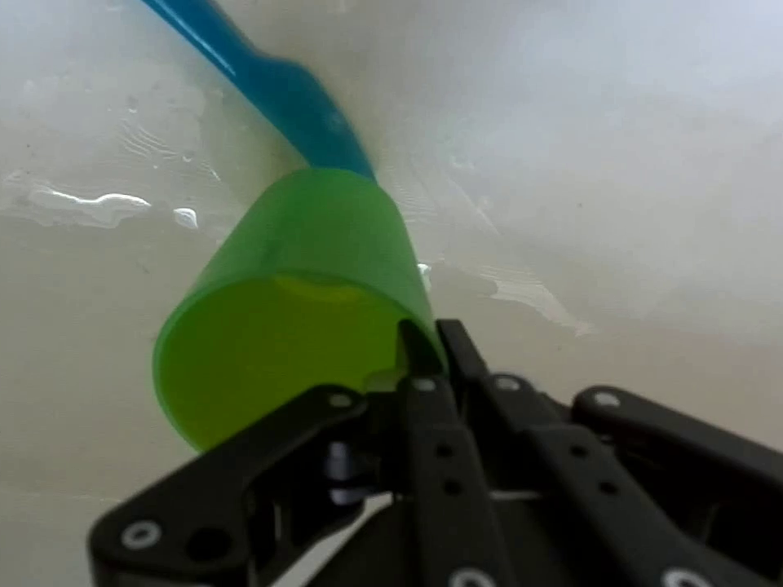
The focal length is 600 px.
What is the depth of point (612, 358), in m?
0.305
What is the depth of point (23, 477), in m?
0.302
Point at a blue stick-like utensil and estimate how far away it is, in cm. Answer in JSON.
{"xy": [279, 86], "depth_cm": 21.2}
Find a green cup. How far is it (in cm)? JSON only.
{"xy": [279, 327], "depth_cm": 21.2}
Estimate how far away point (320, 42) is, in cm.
21.1
